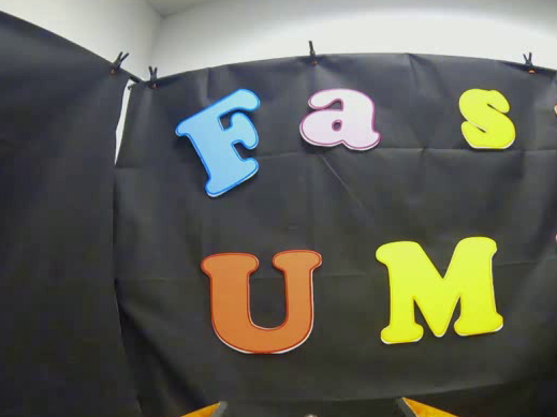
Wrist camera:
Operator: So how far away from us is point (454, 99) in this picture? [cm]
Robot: 87.8 centimeters
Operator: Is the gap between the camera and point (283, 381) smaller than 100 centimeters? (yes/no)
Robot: Yes
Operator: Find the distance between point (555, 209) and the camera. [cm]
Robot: 72.6 centimeters
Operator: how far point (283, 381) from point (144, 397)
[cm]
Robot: 41.7 centimeters
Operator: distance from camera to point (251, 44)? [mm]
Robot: 1401 millimeters
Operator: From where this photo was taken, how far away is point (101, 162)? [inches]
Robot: 35.4 inches
